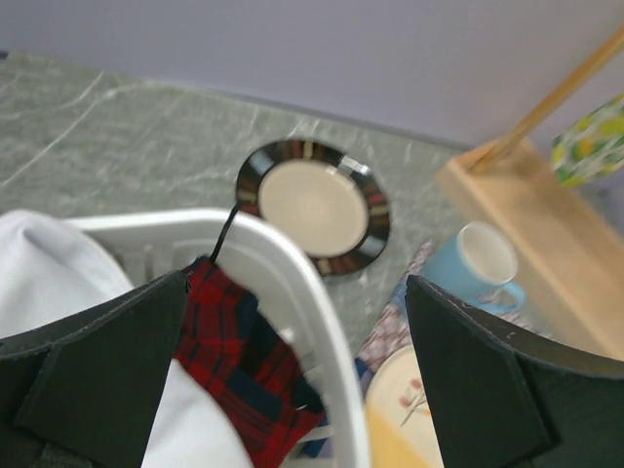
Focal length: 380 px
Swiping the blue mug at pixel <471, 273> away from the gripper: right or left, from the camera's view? Right
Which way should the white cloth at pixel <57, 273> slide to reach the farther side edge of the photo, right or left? Right
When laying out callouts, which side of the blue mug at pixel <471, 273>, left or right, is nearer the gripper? Left
